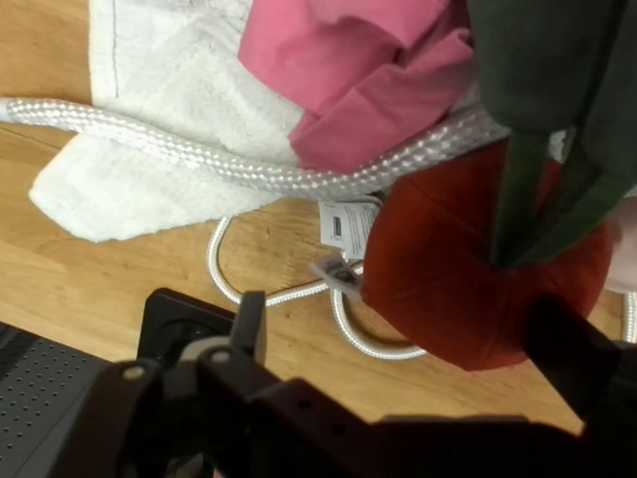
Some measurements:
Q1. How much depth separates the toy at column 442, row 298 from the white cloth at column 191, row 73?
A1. 0.079 m.

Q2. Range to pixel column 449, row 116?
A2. 0.161 m.

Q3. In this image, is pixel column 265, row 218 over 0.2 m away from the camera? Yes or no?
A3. Yes.

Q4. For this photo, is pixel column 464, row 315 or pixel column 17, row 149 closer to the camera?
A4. Pixel column 464, row 315.

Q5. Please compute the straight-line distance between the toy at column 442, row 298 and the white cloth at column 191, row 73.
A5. 0.166 m.

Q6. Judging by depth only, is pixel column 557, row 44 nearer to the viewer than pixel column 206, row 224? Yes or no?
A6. Yes.

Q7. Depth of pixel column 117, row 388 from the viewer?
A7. 0.101 m.

